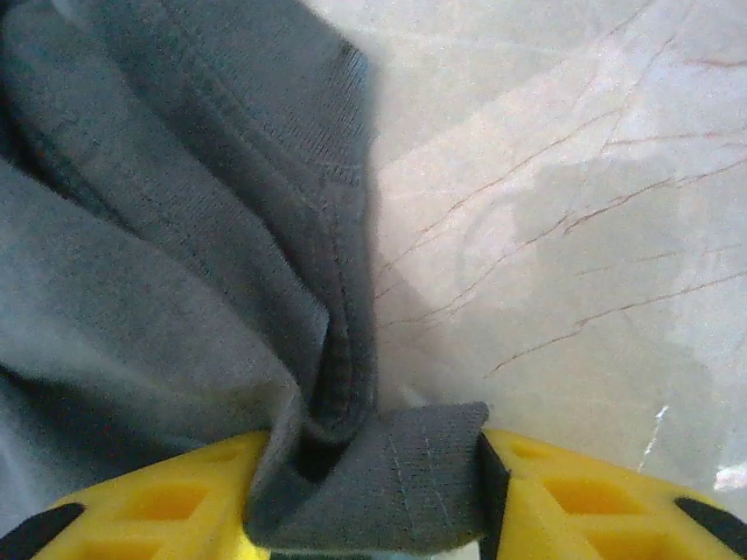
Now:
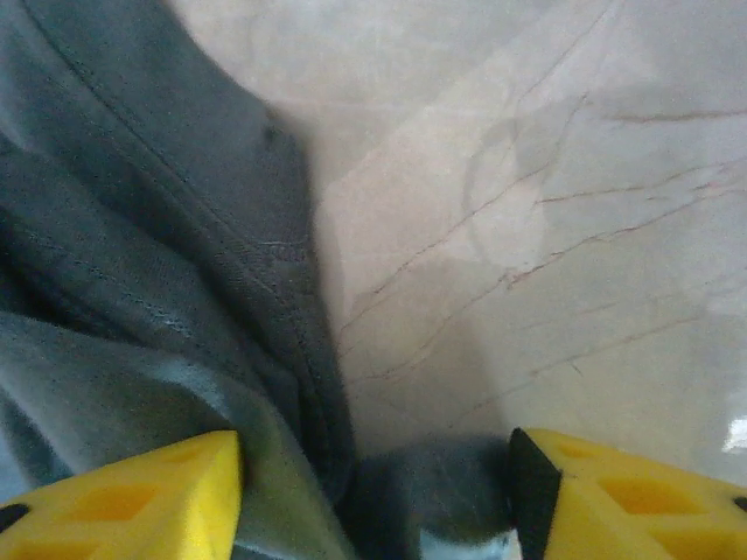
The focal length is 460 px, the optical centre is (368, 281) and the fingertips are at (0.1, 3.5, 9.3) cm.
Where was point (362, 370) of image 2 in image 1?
[398, 313]
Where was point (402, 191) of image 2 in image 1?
[466, 127]
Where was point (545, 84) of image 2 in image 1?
[631, 25]
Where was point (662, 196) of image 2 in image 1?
[738, 143]
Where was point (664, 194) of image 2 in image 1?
[741, 140]
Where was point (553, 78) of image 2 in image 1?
[640, 19]
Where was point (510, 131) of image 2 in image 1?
[589, 71]
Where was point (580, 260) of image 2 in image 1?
[647, 204]
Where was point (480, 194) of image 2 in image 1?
[549, 133]
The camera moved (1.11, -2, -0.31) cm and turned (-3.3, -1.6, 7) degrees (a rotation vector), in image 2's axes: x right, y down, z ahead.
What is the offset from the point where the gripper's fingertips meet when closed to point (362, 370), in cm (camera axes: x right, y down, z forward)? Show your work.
Match in image 1: (398, 313)
Lens distortion: small
Corrected for the turn = (398, 313) rotated by (3.3, 1.6, -7) degrees = (413, 282)
Parallax in y = 282 - 370 = -88 px
Pixels from centre = 282 - 281 = 1 px
Depth = (focal length * move down - pixels from centre * move ahead) / parallax = (460 * (-2) - 1 * (-0.31)) / (-88) = (-920 - (-0.31)) / (-88) = -919.69 / (-88) = 10.5 cm
Right of the camera = (x - centre x) * depth / focal length = (362 - 368) * 10.5 / 460 = -0.1 cm
Down from the camera = (y - centre y) * depth / focal length = (370 - 281) * 10.5 / 460 = 2.0 cm
From the fingertips = (right, down, depth) - fingertips = (-0.1, 2.0, 10.5) - (0.1, 3.5, 9.3) = (-0.2, -1.5, 1.2) cm
Between the fingers? no
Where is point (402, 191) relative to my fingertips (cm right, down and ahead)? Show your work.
Match in image 1: (466, 127)
Lens distortion: small
Corrected for the turn = (466, 127) rotated by (3.3, 1.6, -7) degrees = (460, 84)
Parallax in y = 84 - 191 = -107 px
Pixels from centre = 84 - 281 = -197 px
Depth = (focal length * move down - pixels from centre * move ahead) / parallax = (460 * (-2) - (-197) * (-0.31)) / (-107) = (-920 - 61.07) / (-107) = -981.07 / (-107) = 9.2 cm
Right of the camera = (x - centre x) * depth / focal length = (402 - 368) * 9.2 / 460 = 0.7 cm
Down from the camera = (y - centre y) * depth / focal length = (191 - 281) * 9.2 / 460 = -1.8 cm
From the fingertips = (right, down, depth) - fingertips = (0.7, -1.8, 9.2) - (0.1, 3.5, 9.3) = (0.6, -5.3, -0.1) cm
Between the fingers? no
